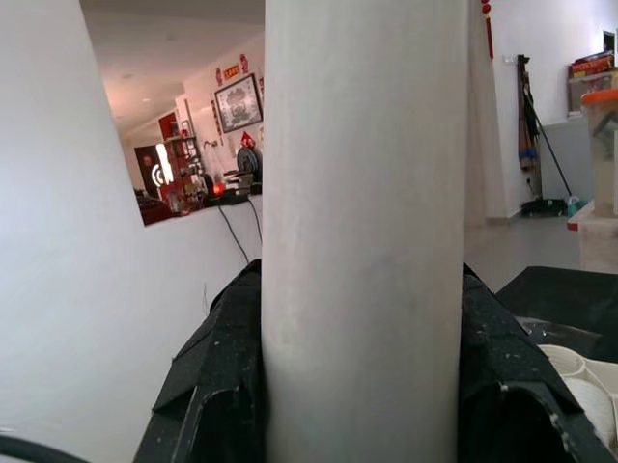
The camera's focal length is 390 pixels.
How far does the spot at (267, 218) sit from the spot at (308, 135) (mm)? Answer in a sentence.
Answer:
The real-world distance between the spot at (308, 135) and the spot at (267, 218) is approximately 15 mm.
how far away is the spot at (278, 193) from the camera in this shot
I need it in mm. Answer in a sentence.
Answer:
Seen from the camera, the spot at (278, 193) lies at a depth of 62 mm.
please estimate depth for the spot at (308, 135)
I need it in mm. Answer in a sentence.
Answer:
From where the picture was taken, the spot at (308, 135) is about 58 mm away.
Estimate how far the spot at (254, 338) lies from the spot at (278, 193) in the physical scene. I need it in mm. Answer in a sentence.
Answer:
The spot at (278, 193) and the spot at (254, 338) are 25 mm apart.
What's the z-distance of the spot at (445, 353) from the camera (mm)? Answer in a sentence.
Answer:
The camera sees the spot at (445, 353) at a depth of 62 mm.
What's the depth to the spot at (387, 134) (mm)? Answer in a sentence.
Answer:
The photo places the spot at (387, 134) at a depth of 56 mm.
